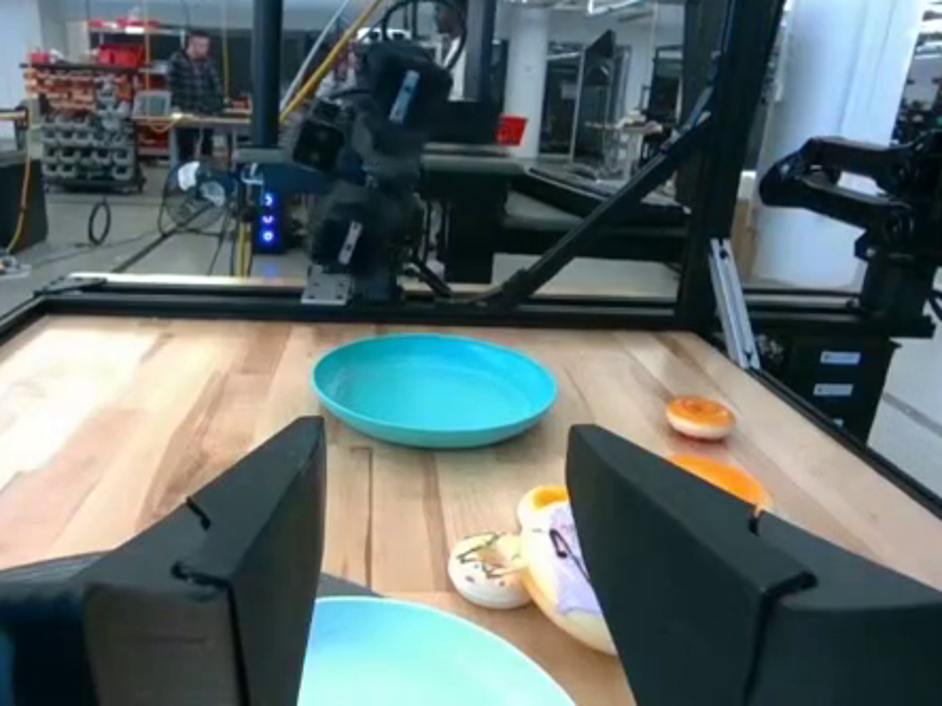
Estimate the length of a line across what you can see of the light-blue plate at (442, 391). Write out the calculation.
Physical span ≈ 18.6 cm
Opposite edges: (317, 391), (554, 391)
Apparent span = 554 - 317 = 237 px
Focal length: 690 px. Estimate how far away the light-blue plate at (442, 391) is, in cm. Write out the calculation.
Depth = focal length × physical span / apparent span = 690 × 18.6 / 237 = 54.2 cm
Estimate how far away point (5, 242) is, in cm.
358.2
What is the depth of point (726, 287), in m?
0.73
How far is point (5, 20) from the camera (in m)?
4.23
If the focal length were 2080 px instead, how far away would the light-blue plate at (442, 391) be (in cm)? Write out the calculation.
Depth = focal length × physical span / apparent span = 2080 × 18.6 / 237 = 163.2 cm
